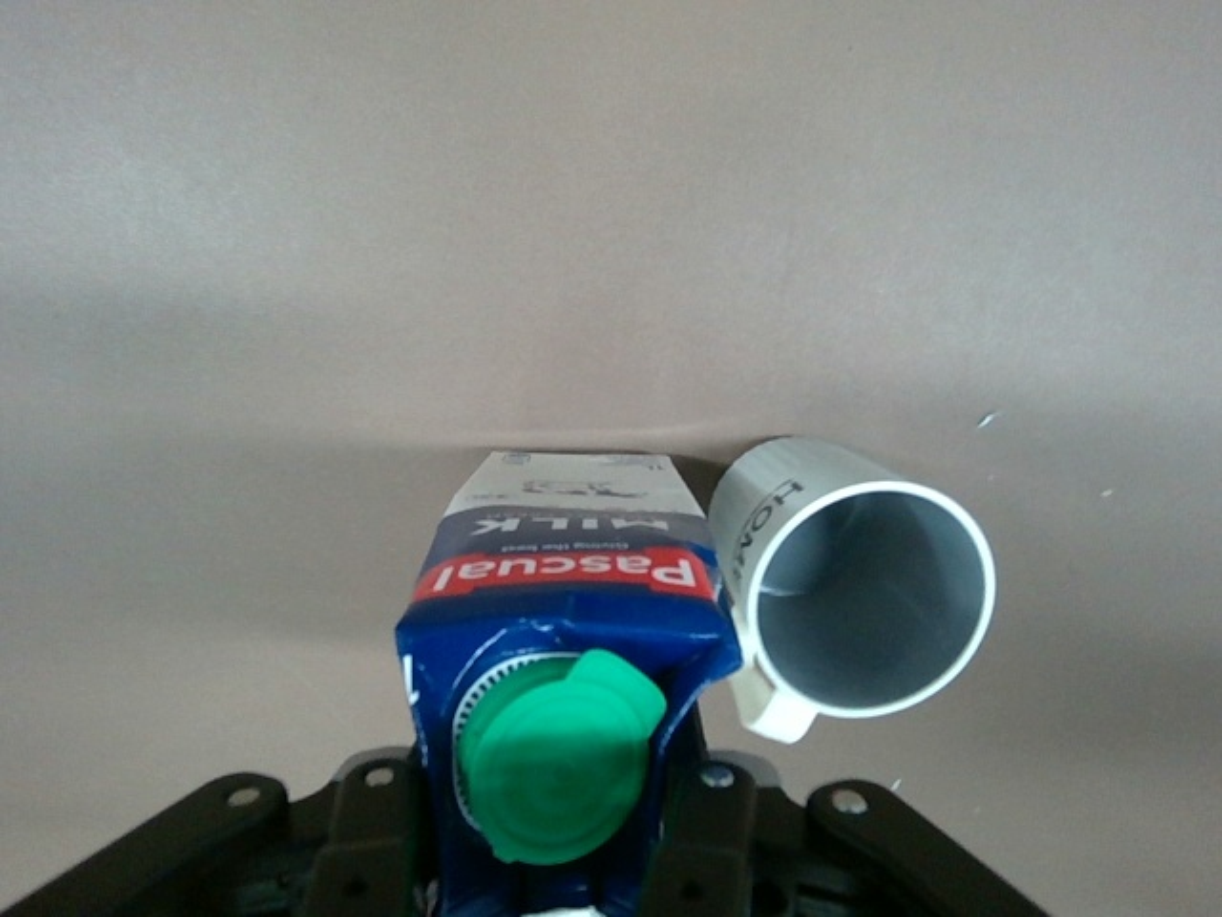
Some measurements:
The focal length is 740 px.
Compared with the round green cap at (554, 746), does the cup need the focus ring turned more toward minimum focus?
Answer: no
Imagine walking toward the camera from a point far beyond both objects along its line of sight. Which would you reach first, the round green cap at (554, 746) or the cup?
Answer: the cup
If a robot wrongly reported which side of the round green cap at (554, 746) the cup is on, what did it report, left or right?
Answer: left
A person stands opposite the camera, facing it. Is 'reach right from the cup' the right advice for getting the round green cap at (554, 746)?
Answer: yes
